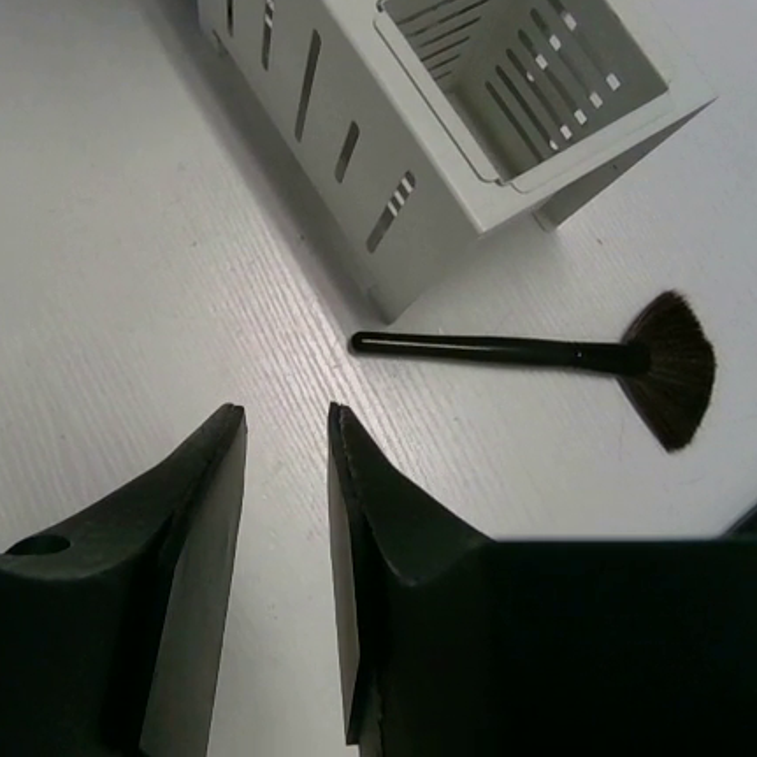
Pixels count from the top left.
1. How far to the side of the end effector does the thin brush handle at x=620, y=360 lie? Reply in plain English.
About 158mm to the right, I think.
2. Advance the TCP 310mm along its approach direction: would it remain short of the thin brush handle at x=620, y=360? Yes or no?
No.
